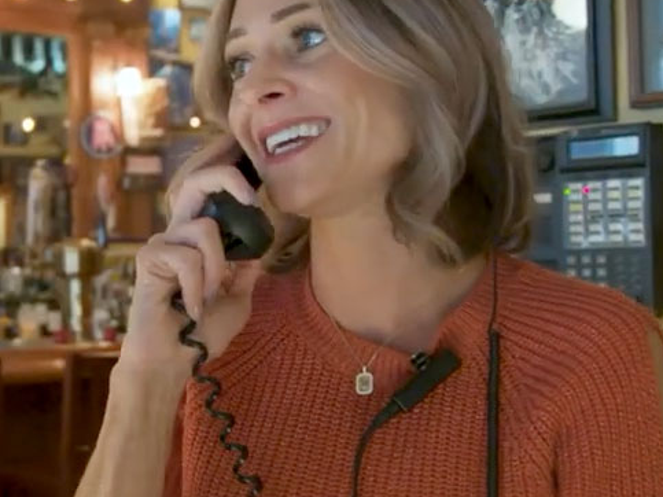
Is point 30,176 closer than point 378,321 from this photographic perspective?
No

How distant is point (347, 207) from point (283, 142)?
11 cm

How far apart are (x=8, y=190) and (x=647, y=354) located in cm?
549

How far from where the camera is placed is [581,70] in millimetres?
2595

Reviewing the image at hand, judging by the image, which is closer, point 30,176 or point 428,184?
point 428,184

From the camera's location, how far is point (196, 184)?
4.85 feet

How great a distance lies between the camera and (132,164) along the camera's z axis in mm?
6505

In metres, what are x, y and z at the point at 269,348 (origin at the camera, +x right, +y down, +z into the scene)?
(-0.07, 0.11, 1.52)

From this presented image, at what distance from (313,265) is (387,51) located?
0.26 metres

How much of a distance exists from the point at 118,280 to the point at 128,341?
4.87m

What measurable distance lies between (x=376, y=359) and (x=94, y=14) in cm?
514

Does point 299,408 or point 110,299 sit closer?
point 299,408

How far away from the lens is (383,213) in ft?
5.01

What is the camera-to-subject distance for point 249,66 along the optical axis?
59.8 inches

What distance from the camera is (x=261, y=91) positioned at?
146cm

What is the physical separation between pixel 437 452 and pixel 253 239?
28cm

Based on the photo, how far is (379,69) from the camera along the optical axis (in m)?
1.46

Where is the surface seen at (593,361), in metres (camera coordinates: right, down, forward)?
(0.25, 0.11, 1.38)

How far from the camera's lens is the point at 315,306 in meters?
1.54

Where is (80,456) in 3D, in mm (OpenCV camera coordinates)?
(-646, 537, 3567)

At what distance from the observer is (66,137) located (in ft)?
21.6
